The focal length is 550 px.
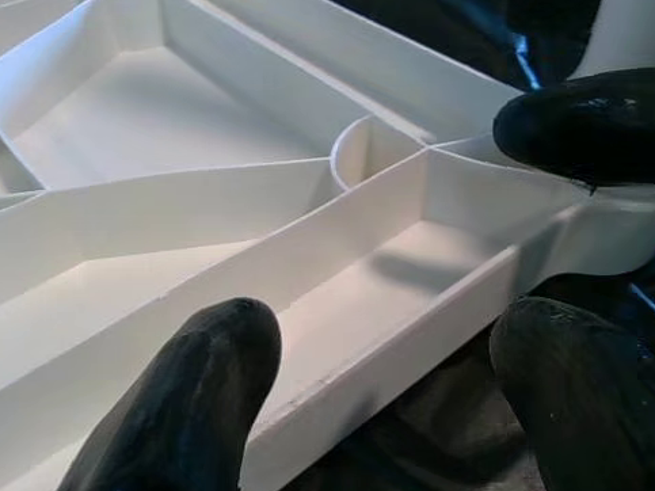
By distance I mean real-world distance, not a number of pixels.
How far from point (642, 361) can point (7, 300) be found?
184 mm

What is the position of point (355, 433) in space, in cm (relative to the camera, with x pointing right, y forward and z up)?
(0.8, 15.8, -5.5)

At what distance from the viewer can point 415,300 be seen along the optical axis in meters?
0.18

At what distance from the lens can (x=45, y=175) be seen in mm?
226

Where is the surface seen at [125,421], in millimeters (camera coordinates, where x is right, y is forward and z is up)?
(-24, 65, -21)

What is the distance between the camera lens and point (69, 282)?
18.7 cm

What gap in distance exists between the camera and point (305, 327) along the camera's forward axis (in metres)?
0.18

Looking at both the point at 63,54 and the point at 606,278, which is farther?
the point at 63,54

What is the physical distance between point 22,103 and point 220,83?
3.41 inches

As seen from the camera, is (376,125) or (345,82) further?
(345,82)

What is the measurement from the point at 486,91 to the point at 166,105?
5.67 inches

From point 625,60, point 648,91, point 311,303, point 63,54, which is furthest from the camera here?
point 63,54

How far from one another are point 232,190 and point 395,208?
0.06m

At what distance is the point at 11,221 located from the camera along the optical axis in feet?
0.56

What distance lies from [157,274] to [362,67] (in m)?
0.14

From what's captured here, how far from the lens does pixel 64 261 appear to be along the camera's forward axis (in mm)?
188

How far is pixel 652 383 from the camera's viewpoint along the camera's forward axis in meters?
0.07

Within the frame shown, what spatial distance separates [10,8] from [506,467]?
0.936 ft

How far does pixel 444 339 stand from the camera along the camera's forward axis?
156mm

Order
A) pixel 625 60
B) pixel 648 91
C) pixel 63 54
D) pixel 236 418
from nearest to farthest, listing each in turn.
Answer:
pixel 236 418, pixel 648 91, pixel 625 60, pixel 63 54

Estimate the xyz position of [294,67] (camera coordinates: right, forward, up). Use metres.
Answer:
(-0.013, 0.233, 0.074)

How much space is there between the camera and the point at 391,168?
0.18 meters

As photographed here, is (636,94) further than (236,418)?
Yes
